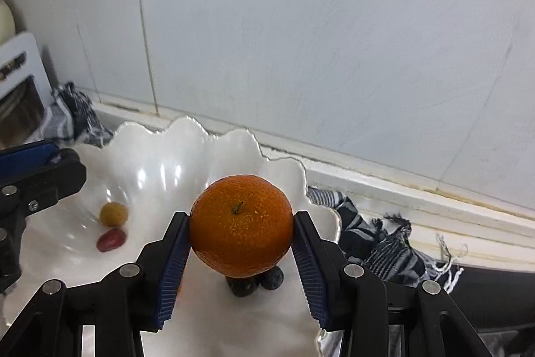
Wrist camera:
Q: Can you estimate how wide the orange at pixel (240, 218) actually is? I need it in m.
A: Side to side, the width of the orange at pixel (240, 218) is about 0.043 meters.
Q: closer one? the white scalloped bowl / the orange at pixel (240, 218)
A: Of the orange at pixel (240, 218) and the white scalloped bowl, the one nearer the lens is the orange.
